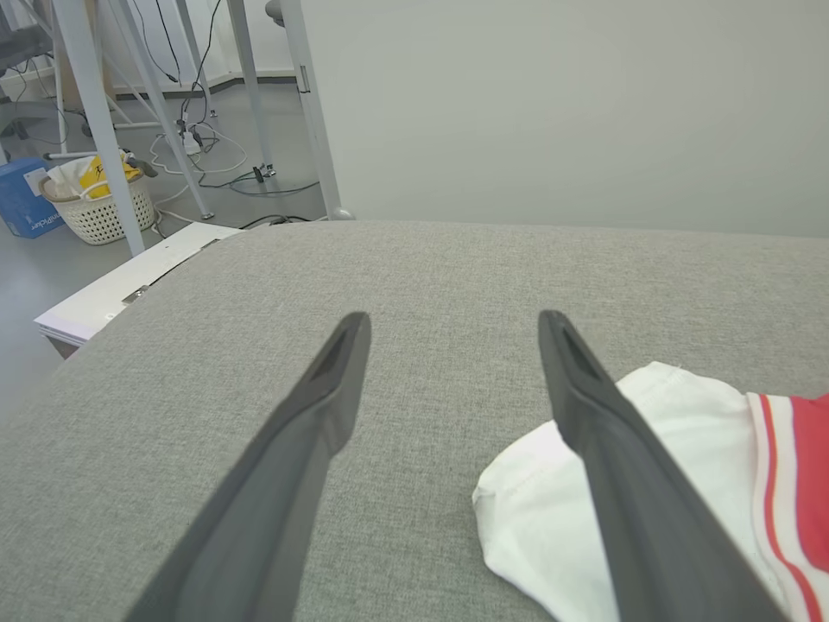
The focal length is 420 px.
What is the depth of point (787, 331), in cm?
24.1
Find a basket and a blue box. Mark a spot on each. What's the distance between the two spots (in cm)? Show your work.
Basket: pixel (90, 217), depth ~ 113.1 cm
Blue box: pixel (9, 182), depth ~ 113.5 cm
Offset in the image plane ~ 27.3 cm
Depth offset = 113.5 - 113.1 = 0.4 cm
Total distance = sqrt(offset in the image plane**2 + depth offset**2) = sqrt(27.3**2 + 0.4**2) = 27.3 cm
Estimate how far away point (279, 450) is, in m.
0.066
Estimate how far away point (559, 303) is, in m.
0.274
